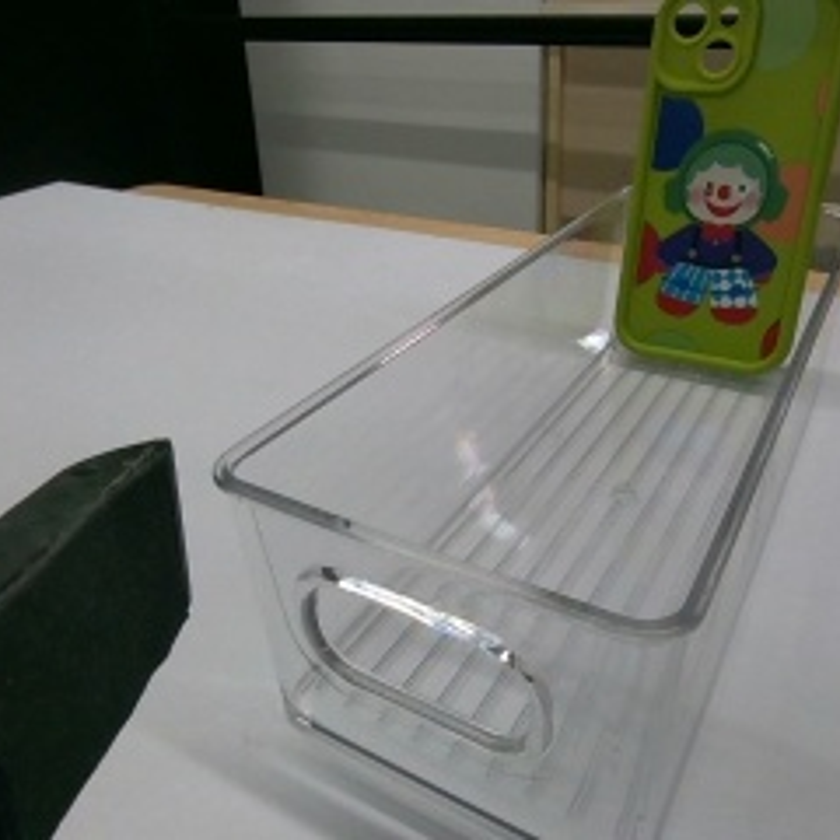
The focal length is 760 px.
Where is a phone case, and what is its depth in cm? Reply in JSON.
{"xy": [750, 57], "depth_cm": 29.2}
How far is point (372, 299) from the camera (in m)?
0.430
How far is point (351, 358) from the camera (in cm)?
36.6
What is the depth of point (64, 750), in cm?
6.9
